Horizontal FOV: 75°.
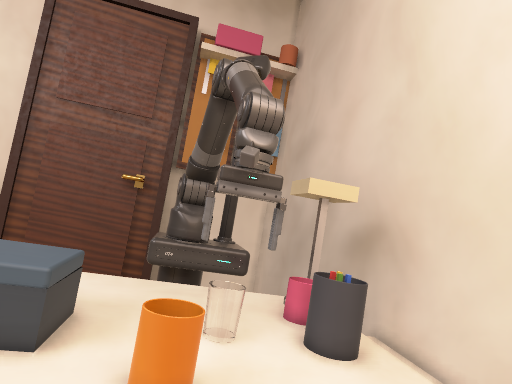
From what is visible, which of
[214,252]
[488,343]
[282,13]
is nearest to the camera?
[488,343]

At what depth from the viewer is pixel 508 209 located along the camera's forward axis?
625 millimetres

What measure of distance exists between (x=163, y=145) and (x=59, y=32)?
35.90 inches

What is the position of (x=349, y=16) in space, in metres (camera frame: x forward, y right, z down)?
(1.540, 0.433, -0.813)

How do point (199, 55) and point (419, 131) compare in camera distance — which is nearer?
point (419, 131)

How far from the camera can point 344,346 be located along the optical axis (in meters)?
0.569

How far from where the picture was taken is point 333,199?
90.1 centimetres

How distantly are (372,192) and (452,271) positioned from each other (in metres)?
0.403

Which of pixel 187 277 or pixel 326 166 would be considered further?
pixel 326 166

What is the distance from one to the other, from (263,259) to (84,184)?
3.971 ft

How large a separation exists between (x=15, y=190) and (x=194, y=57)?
139.8 centimetres

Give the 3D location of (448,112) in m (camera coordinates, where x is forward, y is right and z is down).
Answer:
(0.821, 0.475, -0.196)

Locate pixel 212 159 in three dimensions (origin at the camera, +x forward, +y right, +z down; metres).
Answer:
(1.075, -0.141, -0.105)

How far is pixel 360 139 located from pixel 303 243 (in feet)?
1.926

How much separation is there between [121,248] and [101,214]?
24.0 centimetres

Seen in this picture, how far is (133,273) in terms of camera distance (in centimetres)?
206.6

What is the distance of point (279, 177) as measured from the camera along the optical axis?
0.578 m

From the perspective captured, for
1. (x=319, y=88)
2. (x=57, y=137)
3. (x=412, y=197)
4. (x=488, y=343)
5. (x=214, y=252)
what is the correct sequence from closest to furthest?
1. (x=488, y=343)
2. (x=412, y=197)
3. (x=214, y=252)
4. (x=319, y=88)
5. (x=57, y=137)

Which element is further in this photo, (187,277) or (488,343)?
(187,277)

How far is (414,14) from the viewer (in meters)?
1.037

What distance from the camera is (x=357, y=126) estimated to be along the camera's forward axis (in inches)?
49.94

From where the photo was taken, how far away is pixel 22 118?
1947mm

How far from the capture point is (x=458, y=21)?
84.4cm
